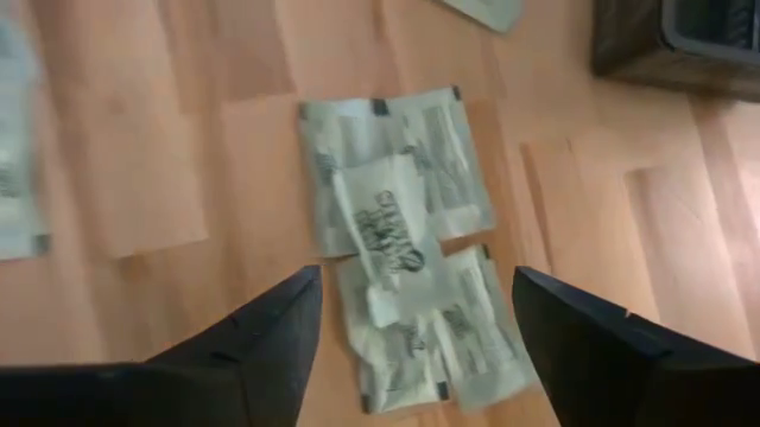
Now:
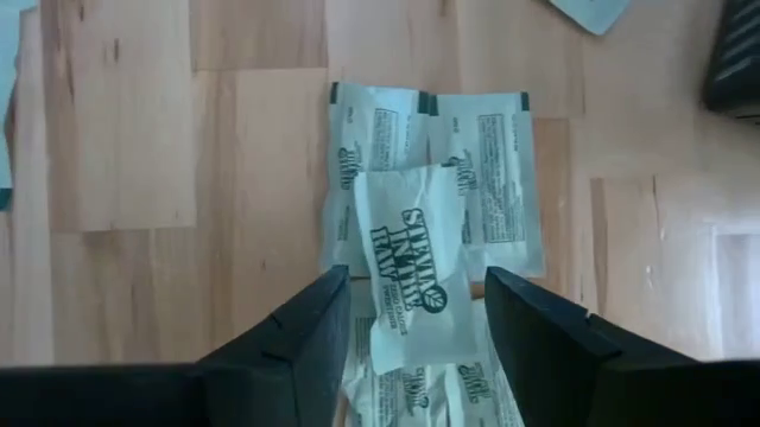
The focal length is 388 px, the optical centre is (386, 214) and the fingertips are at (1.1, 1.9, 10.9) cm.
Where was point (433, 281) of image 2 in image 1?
[410, 246]
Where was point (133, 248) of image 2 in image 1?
[159, 264]
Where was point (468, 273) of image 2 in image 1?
[436, 235]
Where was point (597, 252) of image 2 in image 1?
[535, 202]
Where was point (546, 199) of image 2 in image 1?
[487, 167]
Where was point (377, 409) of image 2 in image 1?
[385, 359]
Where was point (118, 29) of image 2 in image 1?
[114, 88]
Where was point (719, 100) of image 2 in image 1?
[604, 67]
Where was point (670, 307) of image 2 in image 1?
[598, 231]
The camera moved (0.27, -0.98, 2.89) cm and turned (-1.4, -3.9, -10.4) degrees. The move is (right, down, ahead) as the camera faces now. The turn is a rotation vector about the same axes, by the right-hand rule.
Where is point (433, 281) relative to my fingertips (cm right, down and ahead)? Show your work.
In image 1: (410, 246)
Lens distortion: small
Corrected for the turn = (410, 246) rotated by (1.4, 3.9, 10.4) degrees = (431, 243)
Shift in y = 243 - 281 = -38 px
Pixels from centre = 243 - 214 = 29 px
Depth = (focal length * move down - pixels from centre * move ahead) / shift = (388 * (-0.98) - 29 * 2.89) / (-38) = (-380.24 - 83.81) / (-38) = -464.05 / (-38) = 12.2 cm
Right of the camera = (x - centre x) * depth / focal length = (433 - 386) * 12.2 / 388 = 1.5 cm
Down from the camera = (y - centre y) * depth / focal length = (281 - 214) * 12.2 / 388 = 2.1 cm
Offset = (right, down, depth) - fingertips = (1.5, 2.1, 12.2) - (1.1, 1.9, 10.9) = (0.4, 0.2, 1.3) cm
Between the fingers? maybe
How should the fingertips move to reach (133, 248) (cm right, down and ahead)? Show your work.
In image 1: (159, 264)
Lens distortion: small
Corrected for the turn = (159, 264) rotated by (1.4, 3.9, 10.4) degrees = (189, 215)
Shift in x = 189 - 133 = 56 px
Pixels from centre = 189 - 386 = -197 px
Depth = (focal length * move right - pixels from centre * move ahead) / shift = (388 * 0.27 - (-197) * 2.89) / 56 = (104.76 - (-569.33)) / 56 = 674.09 / 56 = 12.0 cm
Right of the camera = (x - centre x) * depth / focal length = (133 - 386) * 12.0 / 388 = -7.8 cm
Down from the camera = (y - centre y) * depth / focal length = (248 - 214) * 12.0 / 388 = 1.1 cm
Offset = (right, down, depth) - fingertips = (-7.8, 1.1, 12.0) - (1.1, 1.9, 10.9) = (-8.9, -0.8, 1.1) cm
Between the fingers? no
